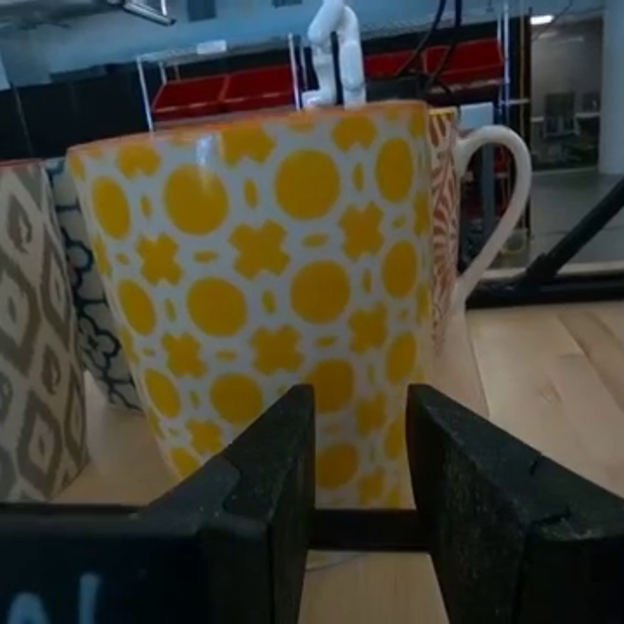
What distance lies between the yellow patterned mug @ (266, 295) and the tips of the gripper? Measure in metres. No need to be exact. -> ~0.03 metres
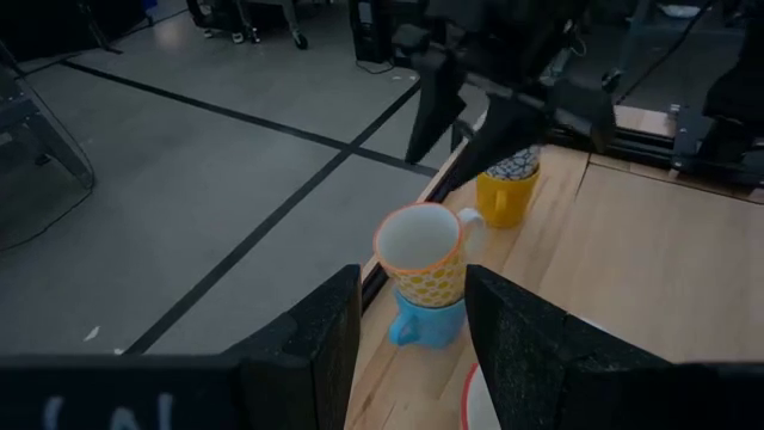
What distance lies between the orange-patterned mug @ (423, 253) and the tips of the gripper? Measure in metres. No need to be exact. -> ~0.25 metres
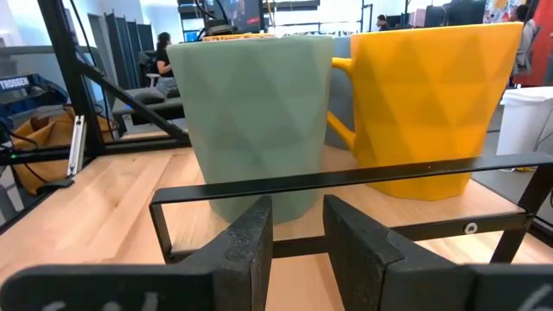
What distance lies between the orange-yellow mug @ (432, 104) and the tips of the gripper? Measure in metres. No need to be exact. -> ~0.11 metres
